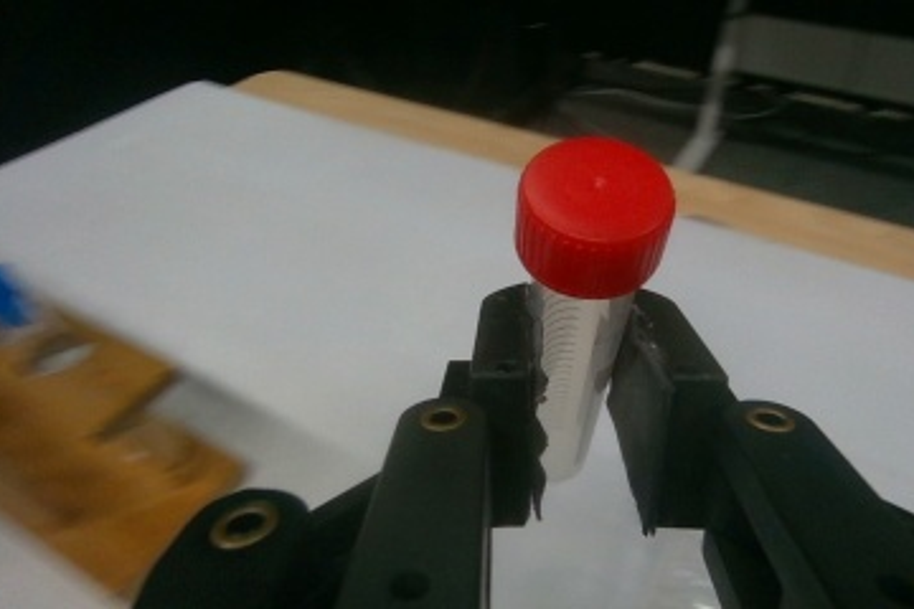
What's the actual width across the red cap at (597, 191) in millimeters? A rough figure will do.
16mm
